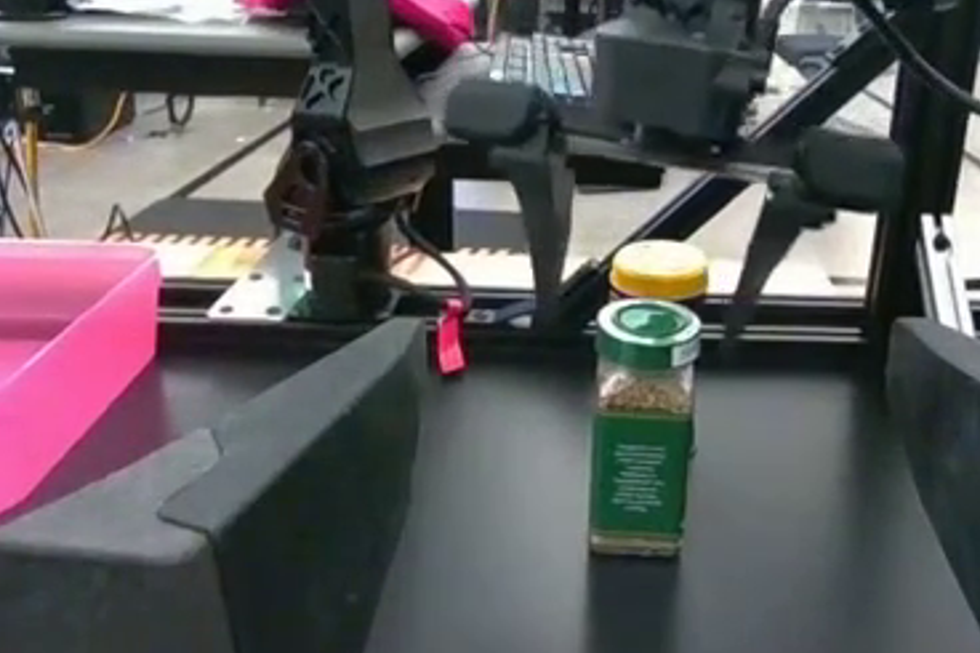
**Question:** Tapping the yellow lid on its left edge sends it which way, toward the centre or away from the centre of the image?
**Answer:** Away from the centre

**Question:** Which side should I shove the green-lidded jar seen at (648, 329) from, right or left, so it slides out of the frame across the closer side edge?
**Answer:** Left

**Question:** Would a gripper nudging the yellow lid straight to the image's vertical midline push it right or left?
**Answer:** Left

